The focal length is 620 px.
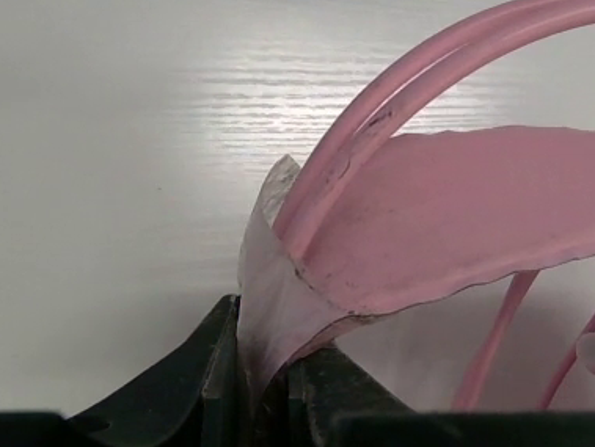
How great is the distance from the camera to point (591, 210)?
114mm

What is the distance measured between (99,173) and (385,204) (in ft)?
0.463

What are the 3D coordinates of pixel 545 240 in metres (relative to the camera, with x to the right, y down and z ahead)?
(0.044, 0.003, 0.110)

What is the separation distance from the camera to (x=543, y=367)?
0.259 meters

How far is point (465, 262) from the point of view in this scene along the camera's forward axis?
10.8cm

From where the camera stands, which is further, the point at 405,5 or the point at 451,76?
the point at 405,5

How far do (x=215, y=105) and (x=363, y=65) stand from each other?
6.4 cm

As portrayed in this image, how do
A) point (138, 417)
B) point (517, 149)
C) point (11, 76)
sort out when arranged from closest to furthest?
point (138, 417) < point (517, 149) < point (11, 76)

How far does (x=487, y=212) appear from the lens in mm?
115

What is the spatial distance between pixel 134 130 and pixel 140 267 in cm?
5.1

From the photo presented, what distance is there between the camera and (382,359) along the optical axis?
0.243 m

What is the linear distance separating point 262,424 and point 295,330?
0.018m

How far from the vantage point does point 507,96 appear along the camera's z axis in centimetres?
26.9

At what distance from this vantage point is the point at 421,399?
245 mm

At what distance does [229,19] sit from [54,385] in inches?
6.03

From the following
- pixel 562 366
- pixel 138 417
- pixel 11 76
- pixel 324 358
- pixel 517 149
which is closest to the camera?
pixel 138 417

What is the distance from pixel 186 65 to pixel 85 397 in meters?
0.130

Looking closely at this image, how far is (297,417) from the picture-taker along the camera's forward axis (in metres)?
0.077

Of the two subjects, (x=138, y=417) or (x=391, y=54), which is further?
(x=391, y=54)

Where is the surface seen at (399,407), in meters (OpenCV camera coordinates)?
(0.013, 0.024, 0.080)

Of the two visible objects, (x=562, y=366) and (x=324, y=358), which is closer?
(x=324, y=358)

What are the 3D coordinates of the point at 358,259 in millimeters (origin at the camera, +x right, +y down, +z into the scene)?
(11, 7, 111)

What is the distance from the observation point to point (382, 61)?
10.14 inches
